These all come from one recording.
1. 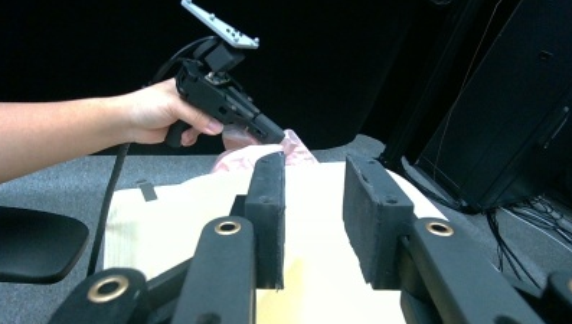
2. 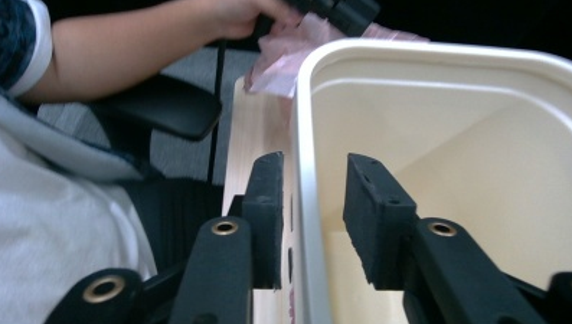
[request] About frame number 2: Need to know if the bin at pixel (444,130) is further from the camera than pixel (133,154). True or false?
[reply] false
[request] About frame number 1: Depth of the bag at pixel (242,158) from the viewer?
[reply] 35.3 cm
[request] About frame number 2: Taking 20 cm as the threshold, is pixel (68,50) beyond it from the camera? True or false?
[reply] true
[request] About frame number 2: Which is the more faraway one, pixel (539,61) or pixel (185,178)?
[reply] pixel (185,178)
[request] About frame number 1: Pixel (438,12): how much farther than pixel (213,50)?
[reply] 105.5 cm
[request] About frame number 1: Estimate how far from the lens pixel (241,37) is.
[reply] 35.6 cm
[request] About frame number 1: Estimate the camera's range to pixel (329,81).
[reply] 152.2 cm
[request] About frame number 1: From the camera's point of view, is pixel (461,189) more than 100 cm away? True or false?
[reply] true
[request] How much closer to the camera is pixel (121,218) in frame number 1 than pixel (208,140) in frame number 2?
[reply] 76.1 cm
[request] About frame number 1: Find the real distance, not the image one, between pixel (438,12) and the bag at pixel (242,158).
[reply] 145.2 cm
